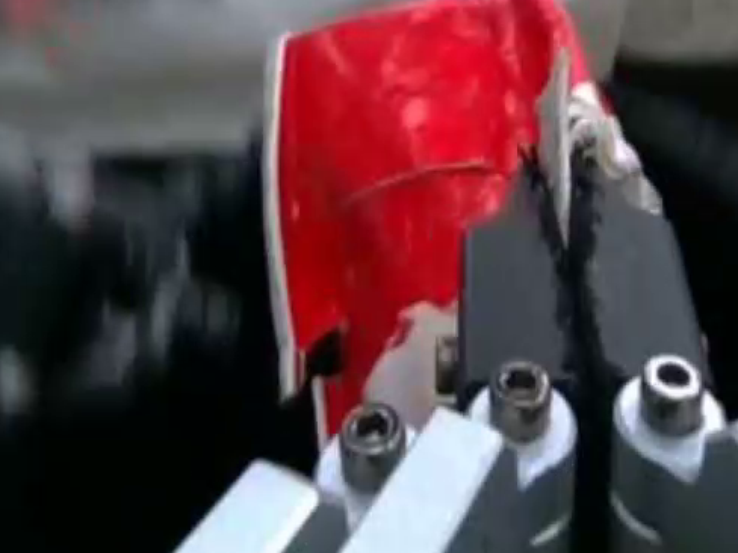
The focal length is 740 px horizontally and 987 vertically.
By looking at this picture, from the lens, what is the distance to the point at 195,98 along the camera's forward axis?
0.527 metres

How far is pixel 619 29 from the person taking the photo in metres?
0.596

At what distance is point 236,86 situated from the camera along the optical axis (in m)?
0.528

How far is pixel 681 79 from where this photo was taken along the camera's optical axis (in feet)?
2.290

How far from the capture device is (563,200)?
12.9 centimetres

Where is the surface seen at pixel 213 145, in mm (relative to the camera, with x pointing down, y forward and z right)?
(-72, 552, -109)

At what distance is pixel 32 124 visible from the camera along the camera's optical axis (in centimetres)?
51.1

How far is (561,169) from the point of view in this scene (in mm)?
132

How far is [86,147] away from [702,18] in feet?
1.722

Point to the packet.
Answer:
(406, 147)

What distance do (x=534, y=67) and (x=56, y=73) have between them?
41.8 cm

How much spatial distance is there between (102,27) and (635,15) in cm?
42.4

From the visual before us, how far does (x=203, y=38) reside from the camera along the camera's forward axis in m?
0.506

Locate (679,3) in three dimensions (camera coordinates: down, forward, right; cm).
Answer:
(-18.5, 62.4, 28.2)
